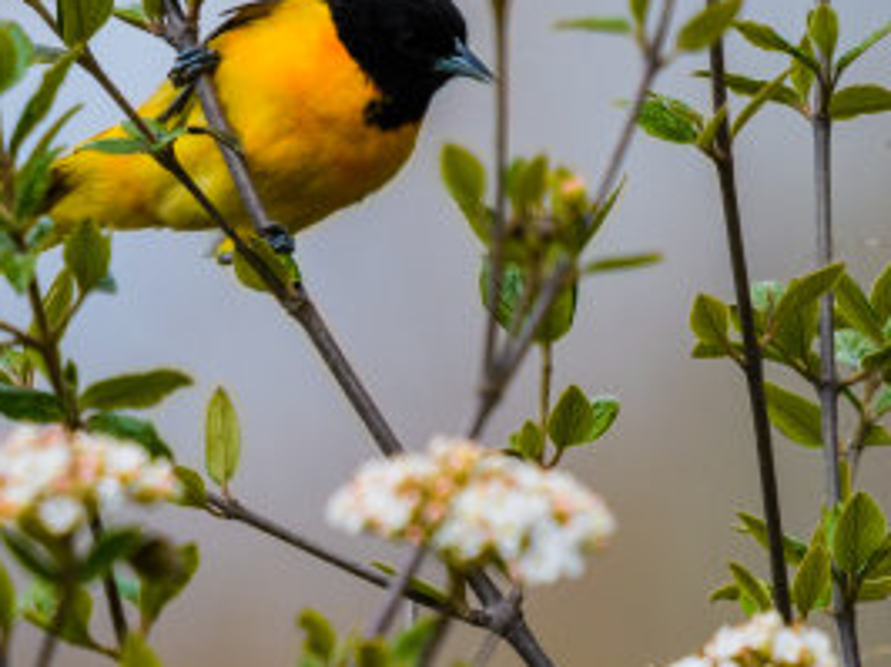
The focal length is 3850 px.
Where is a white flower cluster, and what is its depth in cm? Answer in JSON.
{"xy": [477, 511], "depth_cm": 90.6}
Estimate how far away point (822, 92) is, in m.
1.34
